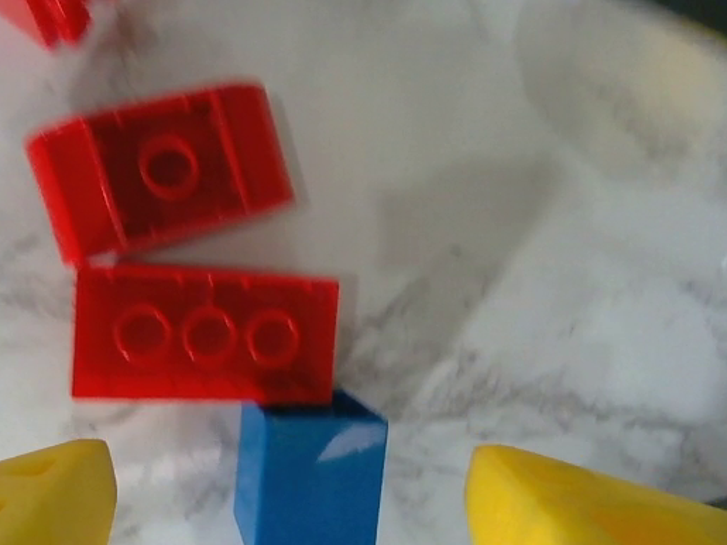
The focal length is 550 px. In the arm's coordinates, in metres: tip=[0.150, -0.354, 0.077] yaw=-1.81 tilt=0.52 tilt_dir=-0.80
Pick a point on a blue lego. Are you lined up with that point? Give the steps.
Blue lego: pixel (308, 492)
Where the gripper would land: (238, 400)
Error right in the picture ≈ 0.014 m
Error up in the picture ≈ -0.020 m
Picture right, in the arm's axes = (cos(yaw), sin(yaw)) = (cos(-1.81), sin(-1.81)) = (-0.237, -0.972)
Picture up, in the arm's axes = (-sin(yaw), cos(yaw)) = (0.972, -0.237)
Move = error right * picture right + error up * picture up = 0.014 * (-0.237, -0.972) + (-0.020) * (0.972, -0.237) = (-0.023, -0.009) m
New position = tip + move = (0.150, -0.354) + (-0.023, -0.009) = (0.127, -0.363) m
Distance to move = sqrt((-0.023)^2 + (-0.009)^2) = 0.025 m
Lined up (within 0.02 m)? 0.025 >= 0.02, so no
